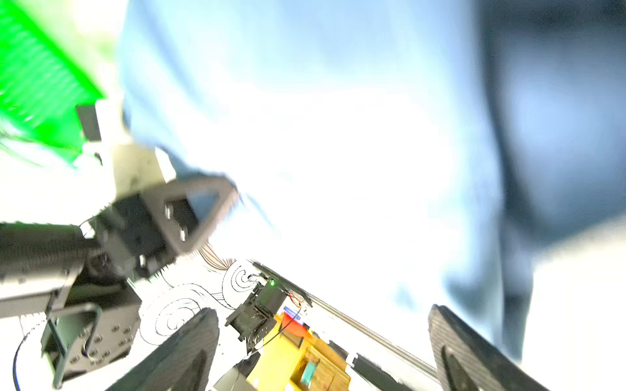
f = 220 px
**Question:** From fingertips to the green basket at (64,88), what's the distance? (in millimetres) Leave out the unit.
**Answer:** 414

